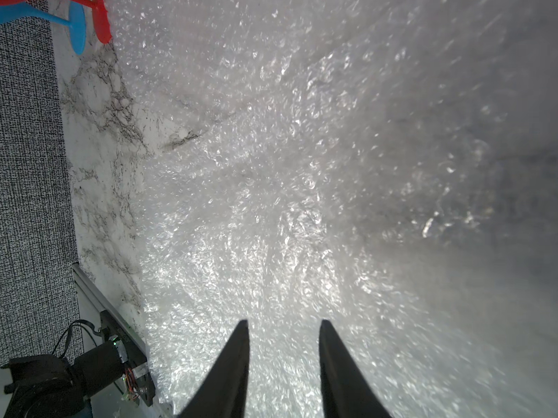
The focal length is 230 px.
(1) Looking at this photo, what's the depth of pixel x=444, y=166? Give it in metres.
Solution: 0.112 meters
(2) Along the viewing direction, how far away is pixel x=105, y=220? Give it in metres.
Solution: 0.426 meters
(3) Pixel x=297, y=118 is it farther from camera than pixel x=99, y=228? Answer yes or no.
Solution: No
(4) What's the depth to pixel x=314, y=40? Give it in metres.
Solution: 0.141 meters
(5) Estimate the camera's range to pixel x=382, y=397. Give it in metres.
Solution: 0.149 meters
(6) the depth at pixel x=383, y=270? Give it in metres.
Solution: 0.138 meters
